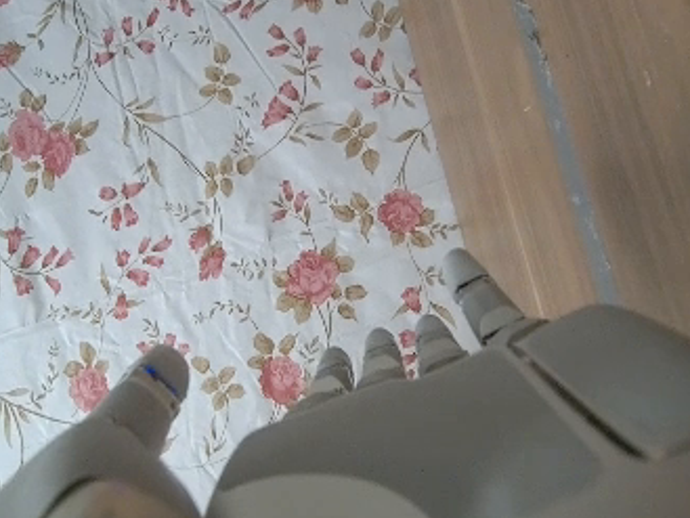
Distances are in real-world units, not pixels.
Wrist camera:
The straight-line distance between the point at 28,13 and the point at 145,82 is one hundred ninety-four millimetres.
The straight-line distance between the point at 481,45 and the point at 644,177 is one hundred seventy-five millimetres.
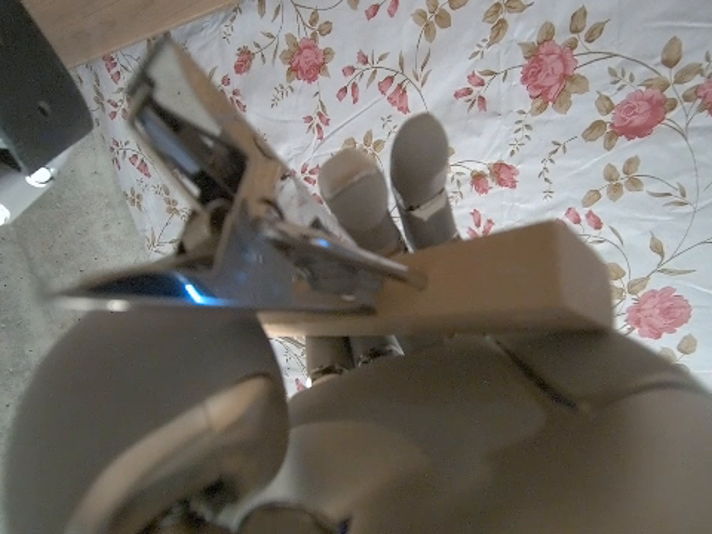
The straight-line distance between the point at 110,217 and the point at 463,64 is eight hundred seventy-seven millimetres.
The straight-line distance between the point at 436,36 and the point at 623,214 is three hundred nineteen millimetres.
